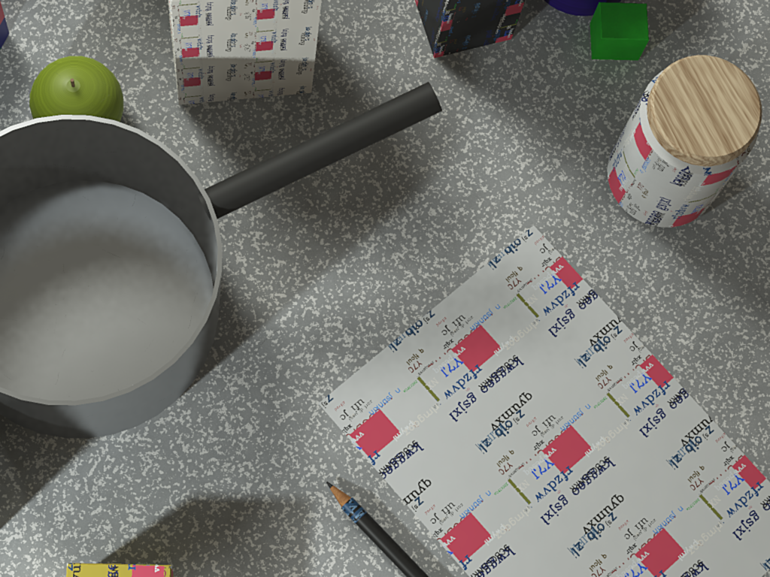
Estimate depth: the pot at (x=126, y=261). 4.3 feet
How far does the block at (x=619, y=31) sit from the pot at (x=126, y=261)? 1.3 feet
Can you tell how far the jar at (x=684, y=140) is from the camera? 4.0 feet
Tell me how far into the scene the block at (x=619, y=31) sits, measured from the camera. 4.4 feet
Is the point at (x=655, y=444) less than 7.3 feet out from the lens? Reply YES or NO. YES
How much distance lies between the jar at (x=684, y=140) and the point at (x=177, y=35), point to point? 1.1 feet
The point at (x=759, y=570) from the point at (x=522, y=116), distance? 1.2 feet
